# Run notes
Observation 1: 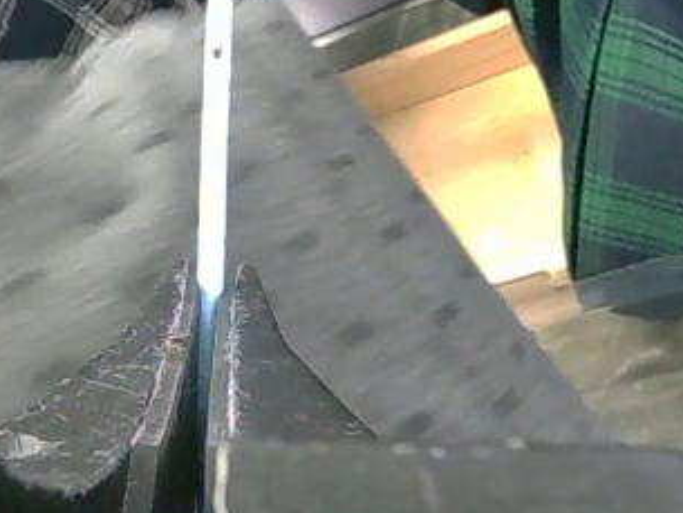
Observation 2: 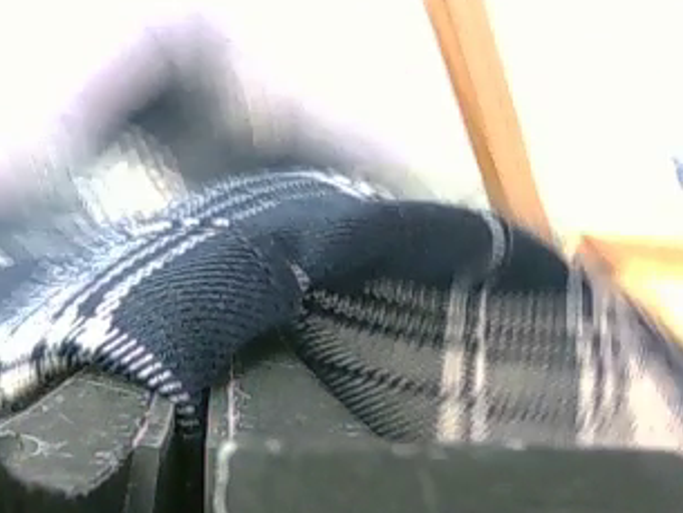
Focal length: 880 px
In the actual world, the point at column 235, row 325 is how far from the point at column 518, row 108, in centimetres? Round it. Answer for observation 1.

59

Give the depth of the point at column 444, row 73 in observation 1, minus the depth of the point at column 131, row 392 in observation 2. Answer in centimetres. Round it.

61

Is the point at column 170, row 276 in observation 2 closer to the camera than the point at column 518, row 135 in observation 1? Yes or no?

Yes

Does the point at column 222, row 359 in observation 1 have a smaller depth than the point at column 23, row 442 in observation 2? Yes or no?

No

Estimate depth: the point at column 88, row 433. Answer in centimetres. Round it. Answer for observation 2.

8

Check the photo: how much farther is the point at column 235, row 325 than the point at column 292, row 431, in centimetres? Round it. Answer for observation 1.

3

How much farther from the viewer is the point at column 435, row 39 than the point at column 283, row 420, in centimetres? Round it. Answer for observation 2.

53

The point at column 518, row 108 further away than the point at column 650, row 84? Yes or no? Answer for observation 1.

Yes

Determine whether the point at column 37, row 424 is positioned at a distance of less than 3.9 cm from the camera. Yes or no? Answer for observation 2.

No

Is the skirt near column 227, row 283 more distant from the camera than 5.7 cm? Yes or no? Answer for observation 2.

Yes

